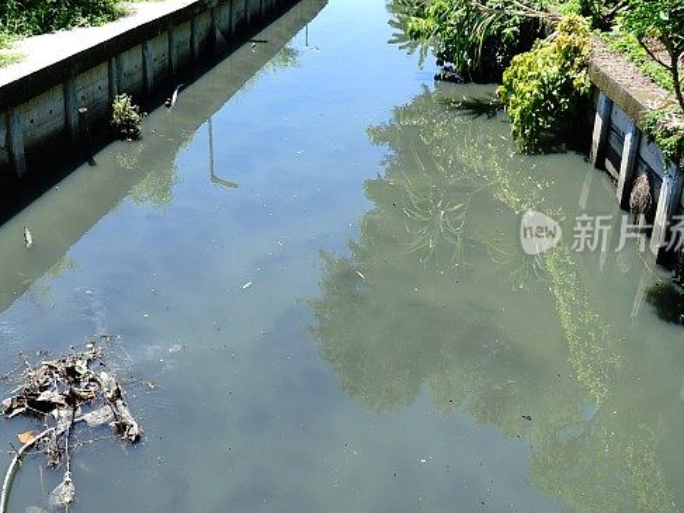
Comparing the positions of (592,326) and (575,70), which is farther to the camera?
(575,70)

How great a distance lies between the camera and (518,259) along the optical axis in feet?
28.0

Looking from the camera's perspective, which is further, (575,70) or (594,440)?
(575,70)

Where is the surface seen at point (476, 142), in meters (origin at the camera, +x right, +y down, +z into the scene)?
(1.97, -1.68, 12.14)

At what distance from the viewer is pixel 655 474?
5699mm

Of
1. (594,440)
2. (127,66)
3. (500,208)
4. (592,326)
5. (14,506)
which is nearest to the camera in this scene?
(14,506)

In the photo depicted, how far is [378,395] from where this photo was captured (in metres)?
6.18

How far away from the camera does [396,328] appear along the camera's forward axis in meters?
7.05

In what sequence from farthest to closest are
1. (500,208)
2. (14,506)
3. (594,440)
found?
(500,208) > (594,440) > (14,506)

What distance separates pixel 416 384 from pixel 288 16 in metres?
17.6

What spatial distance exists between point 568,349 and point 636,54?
471 cm

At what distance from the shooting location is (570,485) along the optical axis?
18.1 ft

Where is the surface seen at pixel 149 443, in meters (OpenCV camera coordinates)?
(-1.29, 1.25, 5.41)

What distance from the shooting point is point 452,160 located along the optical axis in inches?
450

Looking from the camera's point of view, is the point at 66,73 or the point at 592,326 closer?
the point at 592,326

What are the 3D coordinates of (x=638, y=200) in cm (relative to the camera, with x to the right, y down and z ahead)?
(313, -60, 896)

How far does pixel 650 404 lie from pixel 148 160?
6.96 m

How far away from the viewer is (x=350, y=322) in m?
7.07

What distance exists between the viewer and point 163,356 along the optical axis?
20.8ft

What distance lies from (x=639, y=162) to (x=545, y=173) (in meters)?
1.80

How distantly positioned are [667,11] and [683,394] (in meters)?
3.13

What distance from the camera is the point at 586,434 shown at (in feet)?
19.8

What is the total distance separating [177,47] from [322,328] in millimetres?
9260
